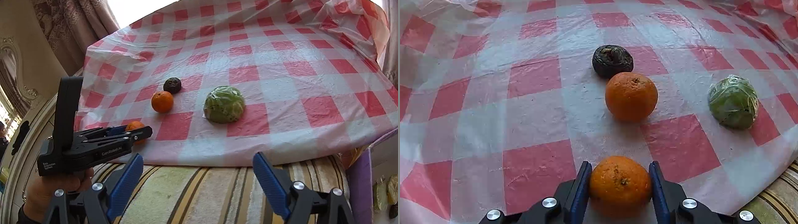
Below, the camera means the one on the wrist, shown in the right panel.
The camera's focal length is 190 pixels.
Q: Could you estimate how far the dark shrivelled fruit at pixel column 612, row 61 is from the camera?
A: 0.173 m.
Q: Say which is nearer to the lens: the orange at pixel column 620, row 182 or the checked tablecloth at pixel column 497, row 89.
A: The orange.
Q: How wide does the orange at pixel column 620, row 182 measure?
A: 0.034 m.
